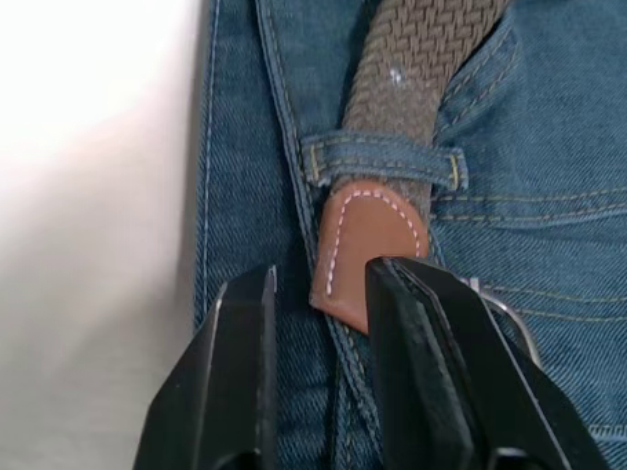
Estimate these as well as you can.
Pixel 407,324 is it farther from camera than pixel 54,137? no
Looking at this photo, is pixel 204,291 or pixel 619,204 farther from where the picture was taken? pixel 619,204
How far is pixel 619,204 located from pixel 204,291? 13.6 cm
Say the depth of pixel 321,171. 13.4 cm
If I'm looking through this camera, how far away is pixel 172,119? 15.0 cm
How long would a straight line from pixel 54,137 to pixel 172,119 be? 3.2 cm
